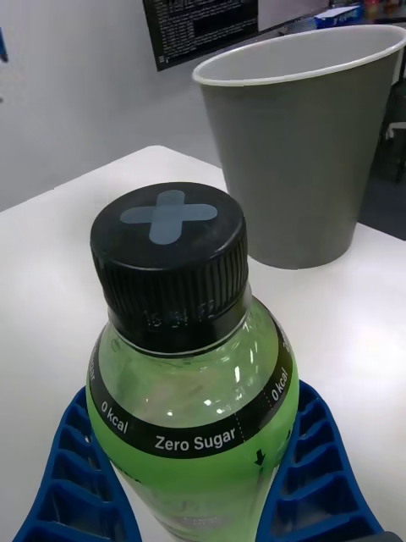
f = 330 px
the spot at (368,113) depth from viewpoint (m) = 0.30
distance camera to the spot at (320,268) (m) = 0.42
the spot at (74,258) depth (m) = 0.55
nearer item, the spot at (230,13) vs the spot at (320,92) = spot at (320,92)
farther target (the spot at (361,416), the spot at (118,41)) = spot at (118,41)
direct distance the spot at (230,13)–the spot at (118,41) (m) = 0.51
